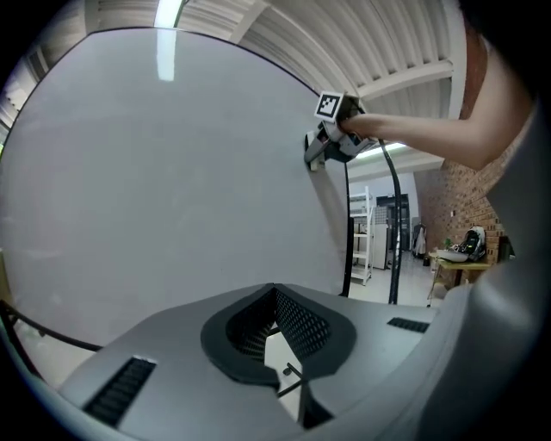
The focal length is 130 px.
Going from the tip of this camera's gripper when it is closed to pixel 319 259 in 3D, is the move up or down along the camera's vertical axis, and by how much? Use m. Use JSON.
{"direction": "down", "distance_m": 0.074}

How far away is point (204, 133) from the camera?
0.212m

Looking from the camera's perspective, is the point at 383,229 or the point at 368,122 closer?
the point at 368,122

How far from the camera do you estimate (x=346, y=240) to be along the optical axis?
47.5 centimetres

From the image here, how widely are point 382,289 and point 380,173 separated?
2741 millimetres

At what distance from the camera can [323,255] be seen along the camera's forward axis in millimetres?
395

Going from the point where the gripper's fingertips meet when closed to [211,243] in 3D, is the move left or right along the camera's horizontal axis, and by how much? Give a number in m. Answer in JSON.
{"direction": "left", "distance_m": 0.128}

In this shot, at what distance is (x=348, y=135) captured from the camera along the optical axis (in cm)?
23.9

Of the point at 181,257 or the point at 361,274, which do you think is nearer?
the point at 181,257

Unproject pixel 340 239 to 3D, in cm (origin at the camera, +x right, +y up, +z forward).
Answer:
(24.0, -7.7, 45.2)

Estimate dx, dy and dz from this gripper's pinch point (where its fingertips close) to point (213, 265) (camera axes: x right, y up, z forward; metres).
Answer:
(-0.126, -0.035, 0.114)

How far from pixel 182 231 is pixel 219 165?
0.463ft

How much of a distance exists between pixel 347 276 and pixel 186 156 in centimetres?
63.7

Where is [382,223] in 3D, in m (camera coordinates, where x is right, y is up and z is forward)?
(3.135, -0.126, 3.200)

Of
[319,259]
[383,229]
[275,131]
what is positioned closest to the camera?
[275,131]

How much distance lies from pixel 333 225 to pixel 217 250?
1.215 ft

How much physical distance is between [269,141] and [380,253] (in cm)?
421.3

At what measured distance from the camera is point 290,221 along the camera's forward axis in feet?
1.066

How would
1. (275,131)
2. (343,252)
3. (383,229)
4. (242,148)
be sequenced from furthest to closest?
(383,229)
(343,252)
(275,131)
(242,148)

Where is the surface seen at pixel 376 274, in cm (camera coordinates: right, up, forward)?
(251.9, -138.6, 263.9)

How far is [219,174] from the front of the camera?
233 mm

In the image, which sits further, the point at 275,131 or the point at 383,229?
the point at 383,229

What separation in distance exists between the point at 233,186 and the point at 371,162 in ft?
12.596

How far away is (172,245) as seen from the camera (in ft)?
0.610

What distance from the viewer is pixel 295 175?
0.338m

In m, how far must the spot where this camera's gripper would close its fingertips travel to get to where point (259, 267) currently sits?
0.181

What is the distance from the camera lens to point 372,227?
276.1 centimetres
